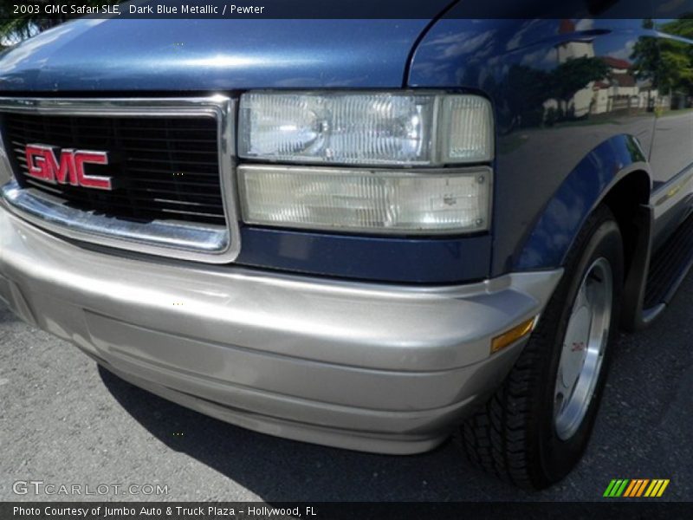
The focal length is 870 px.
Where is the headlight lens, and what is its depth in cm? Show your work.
Position in the image: (365, 128)
Opposite edges: (240, 126), (491, 130)
Apparent size = √((491 - 240)² + (130 - 126)²) = 251 px
True size ≈ 44.4 cm
Depth = focal length · true size / apparent size = 870 · 44.4 / 251 = 153.9 cm
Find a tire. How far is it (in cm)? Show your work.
Position in the image: (533, 391)
Opposite edges: (509, 479), (616, 224)
Apparent size = √((616 - 509)² + (479 - 224)²) = 277 px
True size ≈ 59.7 cm
Depth = focal length · true size / apparent size = 870 · 59.7 / 277 = 187.5 cm
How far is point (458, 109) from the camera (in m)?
1.509
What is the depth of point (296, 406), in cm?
163.9
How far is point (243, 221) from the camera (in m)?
1.642
